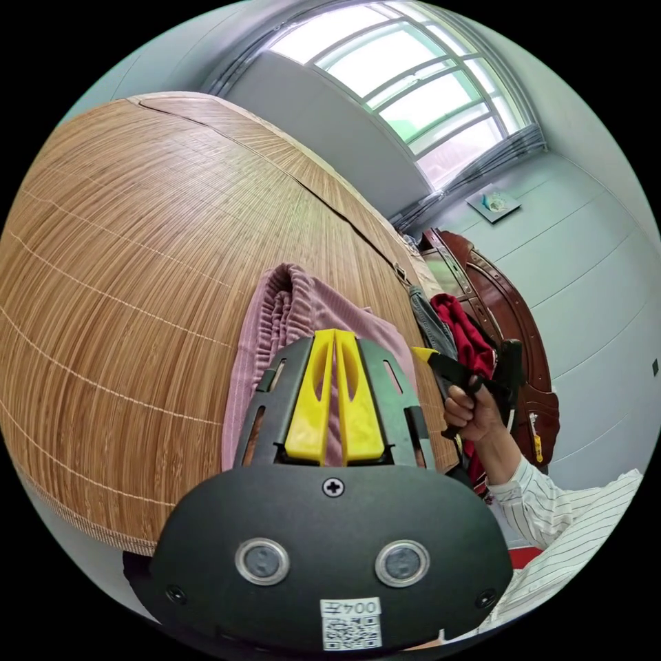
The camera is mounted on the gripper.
> Distance of the surface at [268, 201] from the lens in m? Return JSON.
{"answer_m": 0.352}
> Distance of the surface at [414, 303] from the lens in m? Return JSON.
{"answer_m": 0.766}
> Distance of the surface at [479, 365] from the lens in m? Return JSON.
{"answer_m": 0.580}
> Distance of the surface at [385, 164] from the lens in m? Return JSON.
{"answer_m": 1.577}
> Distance of the surface at [401, 188] from the lens in m? Return JSON.
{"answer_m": 1.810}
> Distance of the surface at [436, 416] from the lens in m? Return JSON.
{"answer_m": 0.499}
> How far is it from the surface at [414, 303] over to the surface at [401, 188] in m? Return JSON.
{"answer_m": 1.967}
> Distance of the surface at [197, 191] from the lens in m? Return JSON.
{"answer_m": 0.218}
